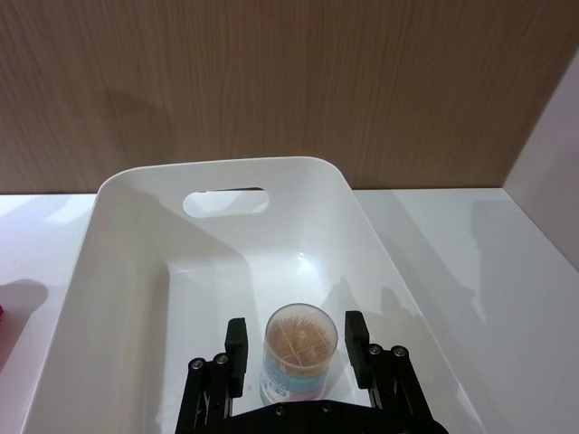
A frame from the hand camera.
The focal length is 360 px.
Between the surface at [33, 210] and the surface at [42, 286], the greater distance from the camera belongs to the surface at [33, 210].
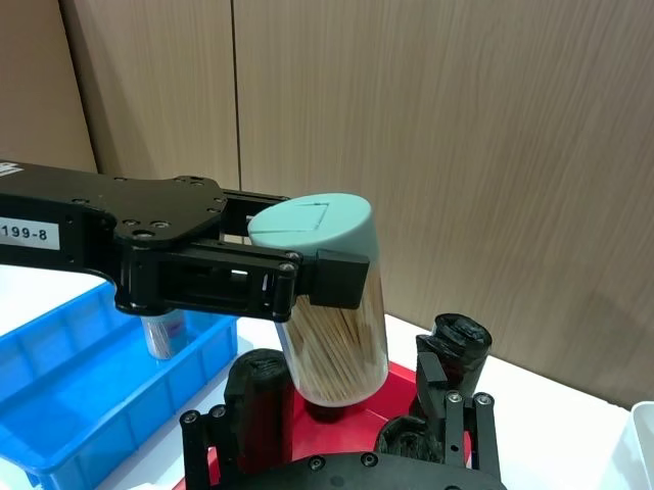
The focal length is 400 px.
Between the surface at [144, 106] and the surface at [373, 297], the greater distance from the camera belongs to the surface at [144, 106].
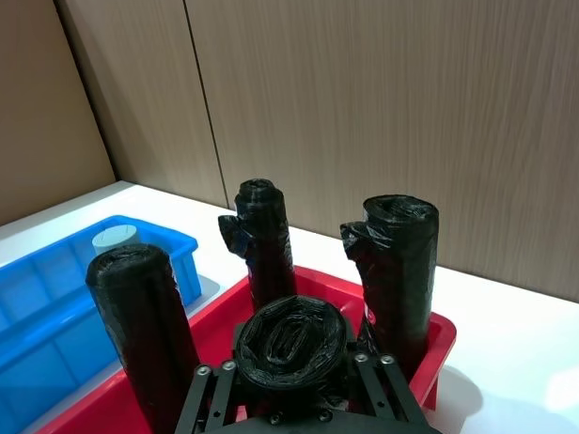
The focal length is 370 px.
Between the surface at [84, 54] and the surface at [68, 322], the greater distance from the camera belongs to the surface at [84, 54].
